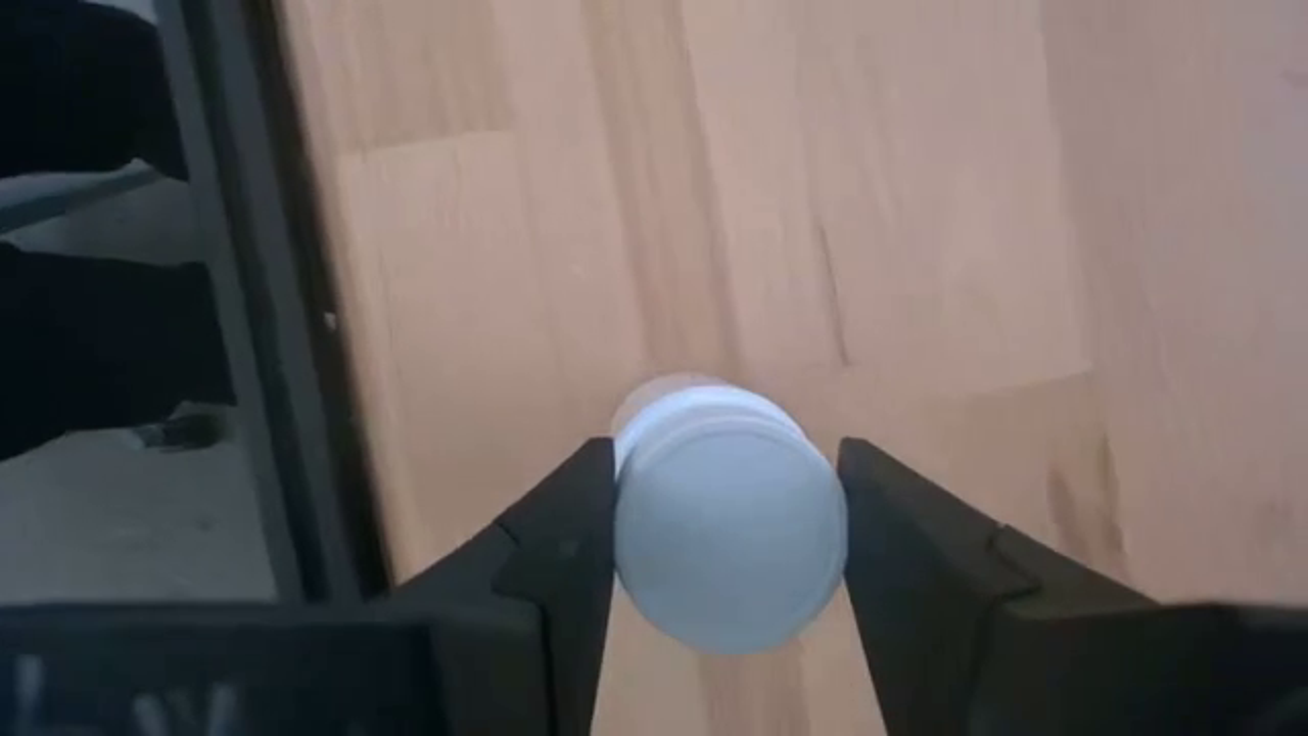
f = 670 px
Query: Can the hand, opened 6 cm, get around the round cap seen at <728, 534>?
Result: yes
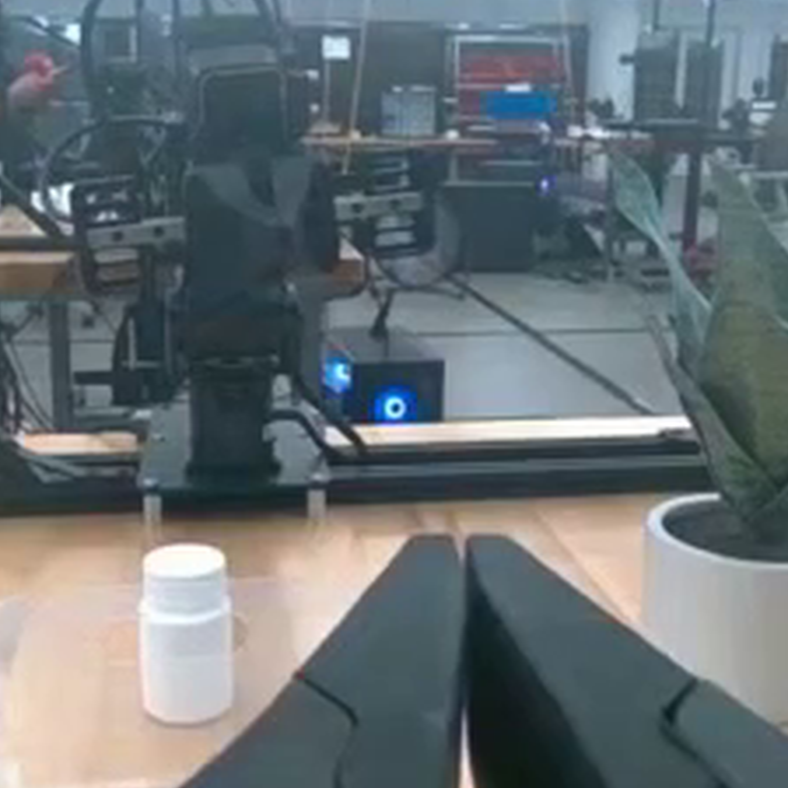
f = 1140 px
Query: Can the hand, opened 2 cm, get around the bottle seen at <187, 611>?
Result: no
